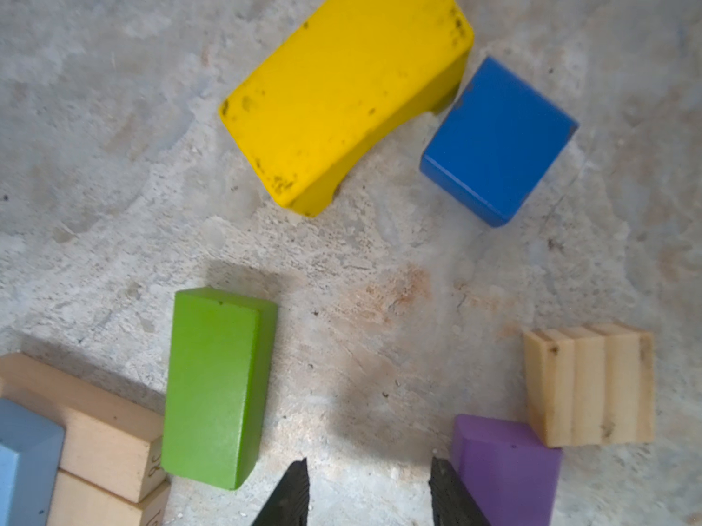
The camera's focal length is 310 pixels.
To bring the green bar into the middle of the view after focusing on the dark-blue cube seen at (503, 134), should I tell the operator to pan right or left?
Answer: Left
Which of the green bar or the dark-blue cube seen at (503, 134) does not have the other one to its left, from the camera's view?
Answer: The green bar
